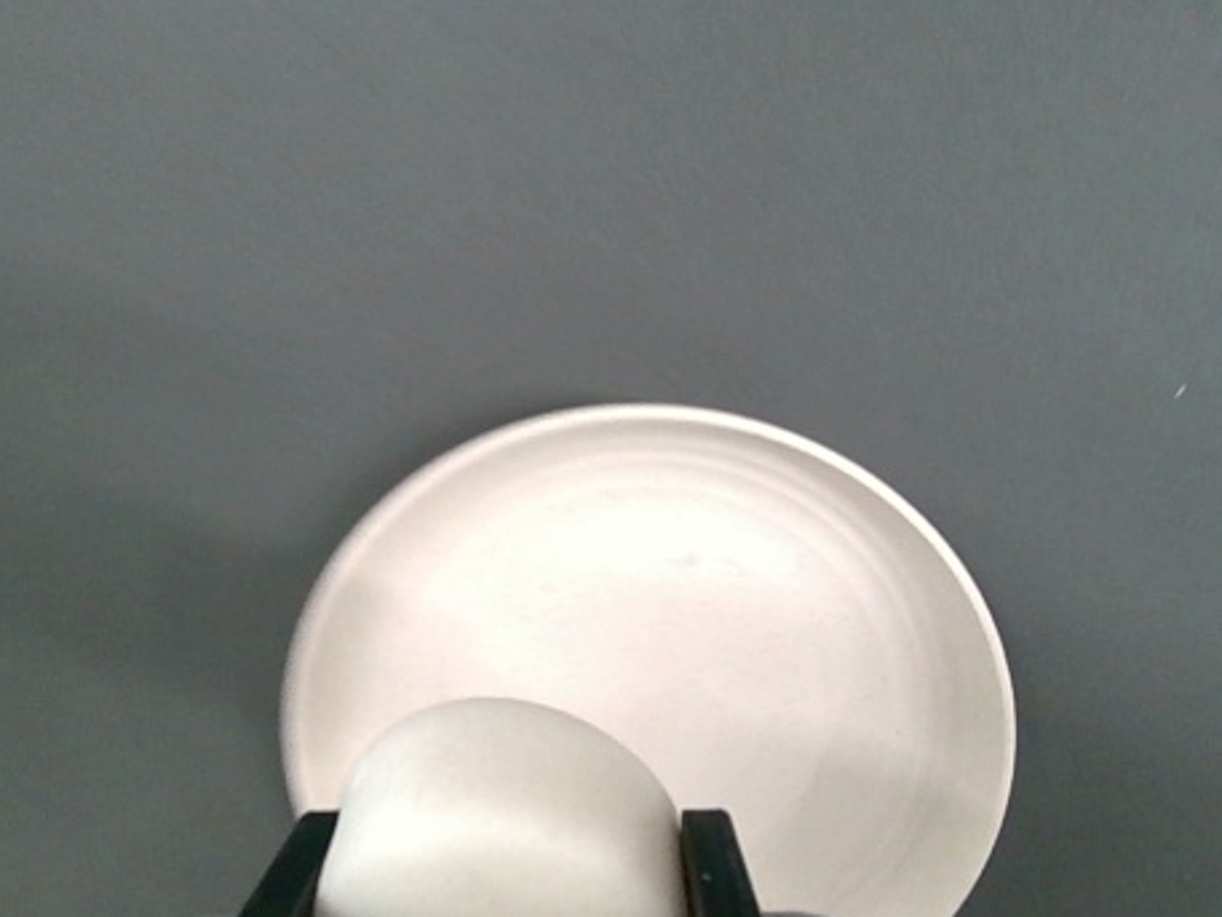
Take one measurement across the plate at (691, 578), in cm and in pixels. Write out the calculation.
Actual span ≈ 18.9 cm
Edge pixels: (332, 559), (1012, 751)
Apparent span = √((1012 - 332)² + (751 - 559)²) = 707 px
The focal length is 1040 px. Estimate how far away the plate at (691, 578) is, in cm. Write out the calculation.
Distance from the camera = focal length · actual span / apparent span = 1040 · 18.9 / 707 = 27.8 cm
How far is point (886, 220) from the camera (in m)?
0.26
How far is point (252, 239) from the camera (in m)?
0.28
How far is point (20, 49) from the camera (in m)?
0.27
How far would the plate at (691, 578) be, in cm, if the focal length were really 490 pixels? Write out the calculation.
Distance from the camera = focal length · actual span / apparent span = 490 · 18.9 / 707 = 13.1 cm
